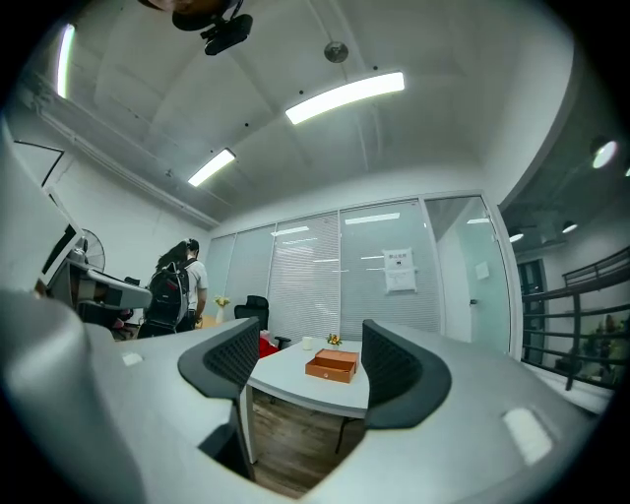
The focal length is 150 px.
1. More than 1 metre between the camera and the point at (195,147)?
Yes.
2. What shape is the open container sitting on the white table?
Rectangular
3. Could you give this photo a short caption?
Gripper's fisheye view of an office
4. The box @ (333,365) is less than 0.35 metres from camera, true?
No.
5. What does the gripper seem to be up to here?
Possibly approaching items on a table
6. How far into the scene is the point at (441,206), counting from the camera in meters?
Approximately 1.59 metres.
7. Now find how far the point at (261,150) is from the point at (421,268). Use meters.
Approximately 3.07 metres.
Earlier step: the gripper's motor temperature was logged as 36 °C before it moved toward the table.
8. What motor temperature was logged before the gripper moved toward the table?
The motor temperature was logged as 36 °C.
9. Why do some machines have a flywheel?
A flywheel stores rotational energy, which helps keep the machine's speed steady.
